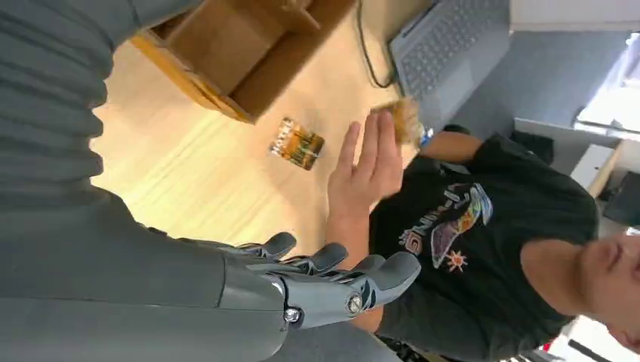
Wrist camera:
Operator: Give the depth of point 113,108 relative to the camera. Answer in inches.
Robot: approximately 12.5 in
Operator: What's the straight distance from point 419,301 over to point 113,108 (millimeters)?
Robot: approximately 563 mm
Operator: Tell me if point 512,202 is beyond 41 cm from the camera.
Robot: yes
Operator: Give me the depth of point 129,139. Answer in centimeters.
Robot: approximately 33.6 cm
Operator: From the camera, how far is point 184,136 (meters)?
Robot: approximately 0.371 m
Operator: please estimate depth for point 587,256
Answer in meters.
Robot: approximately 0.495 m
